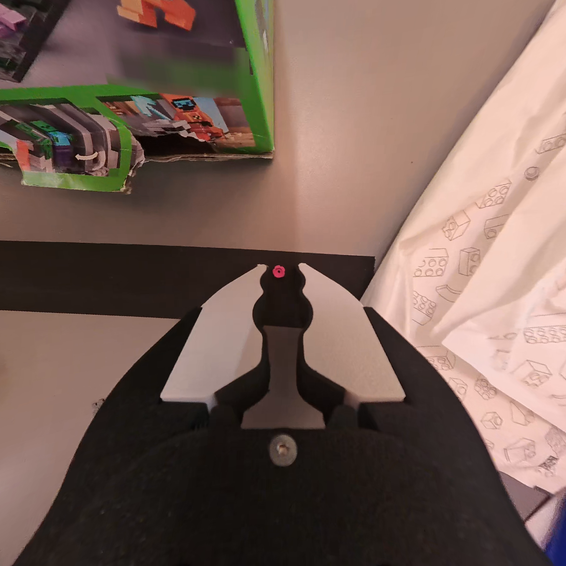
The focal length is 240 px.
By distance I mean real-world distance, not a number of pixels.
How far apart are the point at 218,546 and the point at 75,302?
0.598 ft

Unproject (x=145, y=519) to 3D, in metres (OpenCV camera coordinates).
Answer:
(-0.024, 0.040, 0.041)

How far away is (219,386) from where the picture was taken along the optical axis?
0.066 m

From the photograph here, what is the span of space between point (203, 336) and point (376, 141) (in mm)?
135

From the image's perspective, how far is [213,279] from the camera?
15.2 centimetres

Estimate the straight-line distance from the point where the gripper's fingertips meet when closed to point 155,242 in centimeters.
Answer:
8.3

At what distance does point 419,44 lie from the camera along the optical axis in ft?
0.404

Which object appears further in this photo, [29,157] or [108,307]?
[108,307]

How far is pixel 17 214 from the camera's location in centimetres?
15.4

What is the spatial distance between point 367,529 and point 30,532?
320 millimetres

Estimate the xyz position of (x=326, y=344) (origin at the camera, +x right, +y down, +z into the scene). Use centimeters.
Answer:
(1.4, 2.0, 7.8)

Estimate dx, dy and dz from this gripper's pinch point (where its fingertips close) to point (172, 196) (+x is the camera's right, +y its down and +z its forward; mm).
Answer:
(-68, -44, 1)

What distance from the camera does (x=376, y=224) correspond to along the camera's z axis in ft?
0.457

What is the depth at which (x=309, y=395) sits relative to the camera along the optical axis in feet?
0.248

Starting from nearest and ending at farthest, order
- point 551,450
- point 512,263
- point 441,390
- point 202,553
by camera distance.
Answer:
point 202,553 → point 441,390 → point 512,263 → point 551,450

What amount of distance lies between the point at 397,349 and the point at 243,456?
55 mm

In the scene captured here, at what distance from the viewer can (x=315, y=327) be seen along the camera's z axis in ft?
0.278

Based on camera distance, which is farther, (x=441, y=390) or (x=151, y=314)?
(x=151, y=314)

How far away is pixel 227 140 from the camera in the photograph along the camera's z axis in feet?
0.384

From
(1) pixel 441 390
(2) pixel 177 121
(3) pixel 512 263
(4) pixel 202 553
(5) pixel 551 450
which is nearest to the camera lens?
(4) pixel 202 553

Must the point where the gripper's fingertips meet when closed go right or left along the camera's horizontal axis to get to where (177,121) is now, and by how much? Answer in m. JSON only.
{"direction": "left", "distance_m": 0.046}

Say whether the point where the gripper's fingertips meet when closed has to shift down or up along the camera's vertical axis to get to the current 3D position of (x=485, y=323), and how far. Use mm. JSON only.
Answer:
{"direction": "down", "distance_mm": 31}

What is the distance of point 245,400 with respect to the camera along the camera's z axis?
7.1 centimetres

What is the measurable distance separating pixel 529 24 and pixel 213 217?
0.622 feet

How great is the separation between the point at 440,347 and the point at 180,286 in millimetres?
164

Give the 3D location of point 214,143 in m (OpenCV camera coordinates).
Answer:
(-0.035, -0.070, 0.119)

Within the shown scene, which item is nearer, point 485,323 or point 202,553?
point 202,553
